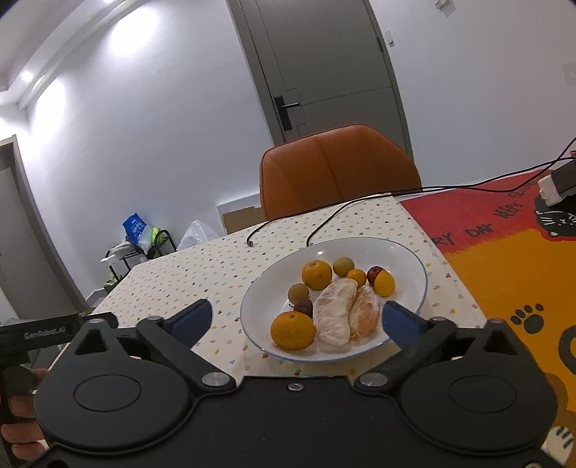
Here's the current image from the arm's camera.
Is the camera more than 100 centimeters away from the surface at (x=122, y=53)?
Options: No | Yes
Yes
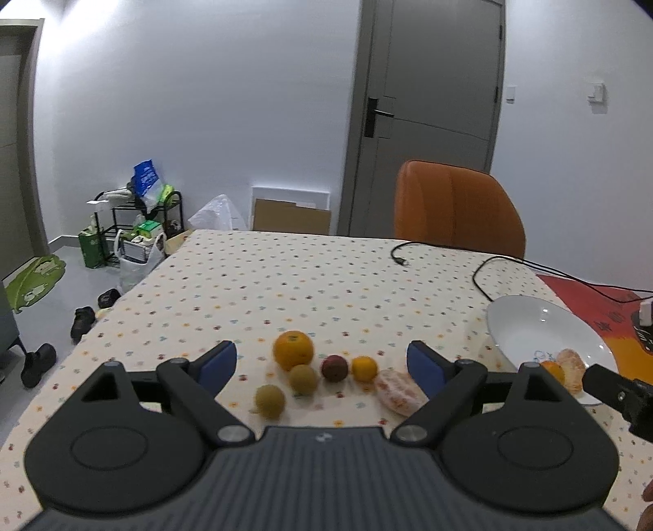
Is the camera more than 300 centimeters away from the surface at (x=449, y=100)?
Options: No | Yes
No
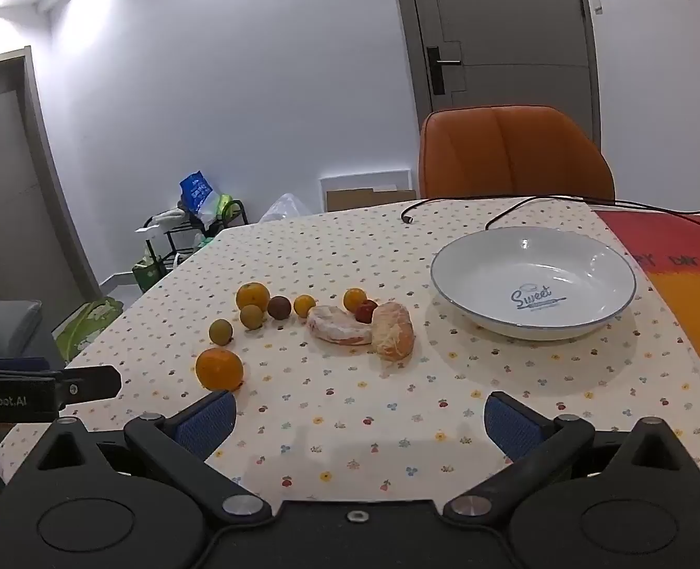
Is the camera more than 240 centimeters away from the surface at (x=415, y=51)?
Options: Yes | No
No
